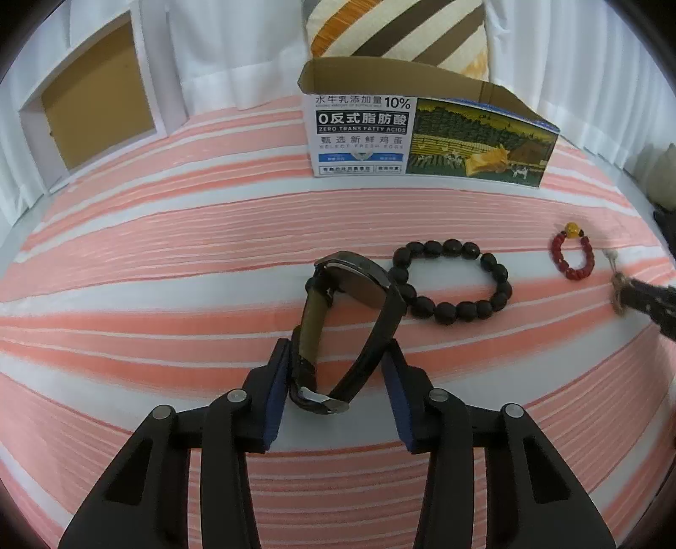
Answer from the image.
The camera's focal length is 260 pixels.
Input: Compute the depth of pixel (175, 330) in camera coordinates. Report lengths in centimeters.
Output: Approximately 13.0 centimetres
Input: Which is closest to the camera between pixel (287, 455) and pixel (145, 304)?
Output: Pixel (287, 455)
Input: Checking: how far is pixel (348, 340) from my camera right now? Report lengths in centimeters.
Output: Approximately 12.8 centimetres
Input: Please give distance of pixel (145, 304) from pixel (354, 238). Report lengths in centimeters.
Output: Approximately 15.0 centimetres
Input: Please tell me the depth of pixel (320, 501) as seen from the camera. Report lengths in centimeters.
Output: Approximately 7.9 centimetres
